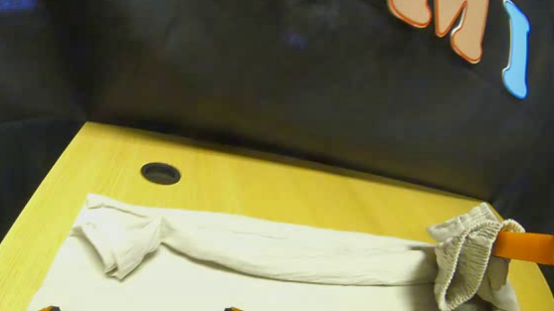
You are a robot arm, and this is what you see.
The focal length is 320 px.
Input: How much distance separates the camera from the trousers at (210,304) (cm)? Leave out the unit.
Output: 23.0
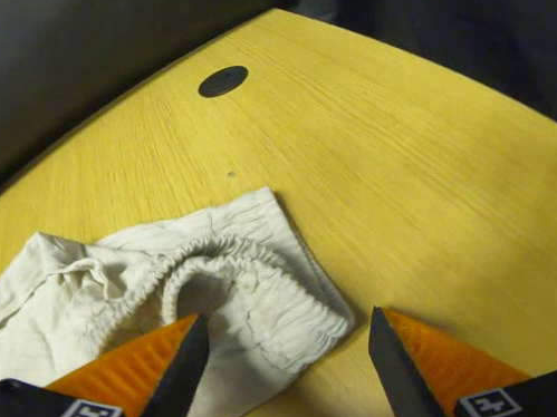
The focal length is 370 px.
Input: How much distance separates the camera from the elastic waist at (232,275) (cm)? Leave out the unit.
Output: 16.8
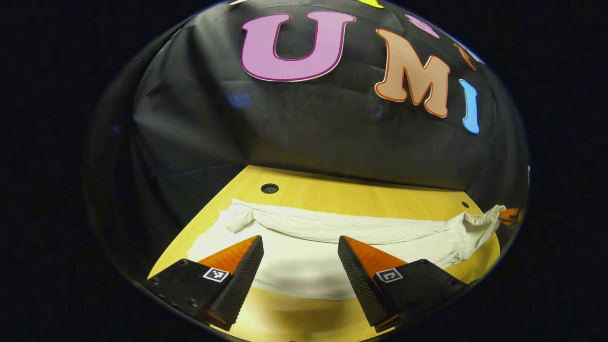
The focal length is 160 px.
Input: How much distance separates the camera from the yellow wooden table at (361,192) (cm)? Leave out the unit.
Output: 43.3
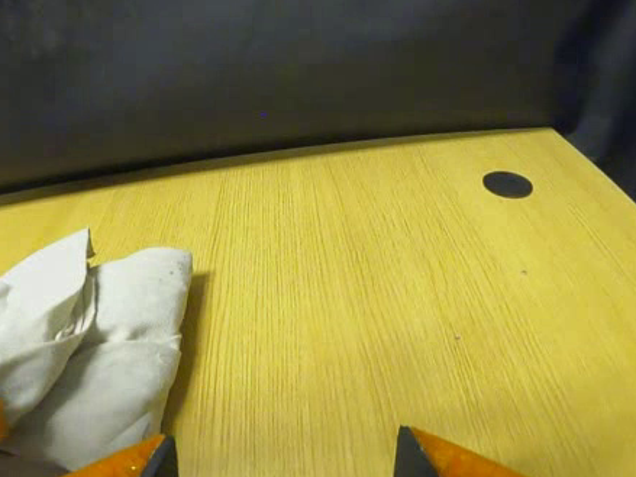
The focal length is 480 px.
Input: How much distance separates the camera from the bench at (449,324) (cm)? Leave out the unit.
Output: 32.1
